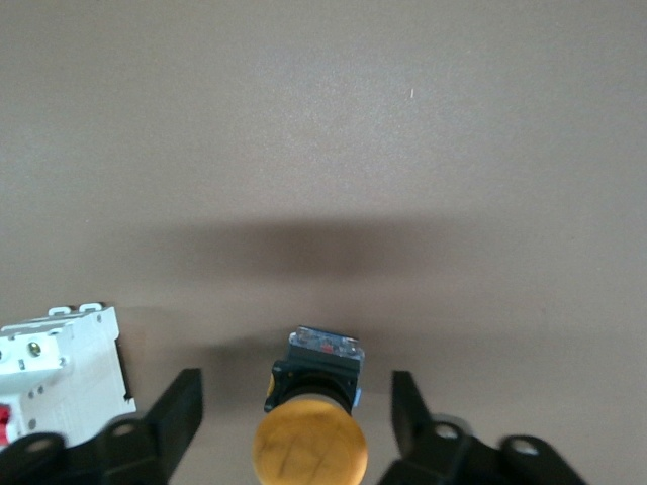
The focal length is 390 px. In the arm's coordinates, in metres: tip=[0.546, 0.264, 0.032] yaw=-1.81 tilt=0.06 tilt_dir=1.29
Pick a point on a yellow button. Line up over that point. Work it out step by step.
Yellow button: at (307, 445)
Going straight down, the gripper lands at: (300, 386)
Gap right in the picture ≈ 0.007 m
Gap up in the picture ≈ -0.001 m
Picture right, in the arm's axes = (cos(yaw), sin(yaw)) = (cos(-1.81), sin(-1.81)) = (-0.237, -0.972)
Picture up, in the arm's axes = (-sin(yaw), cos(yaw)) = (0.972, -0.237)
Move = gap right × picture right + gap up × picture up = 0.007 × (-0.237, -0.972) + (-0.001) × (0.972, -0.237) = (-0.003, -0.007) m
Goal = tip + move = (0.546, 0.264) + (-0.003, -0.007) = (0.543, 0.257) m
Distance to move = √((-0.003)² + (-0.007)²) = 0.008 m
Lined up before the move (within 0.02 m)? 0.008 < 0.02, so yes
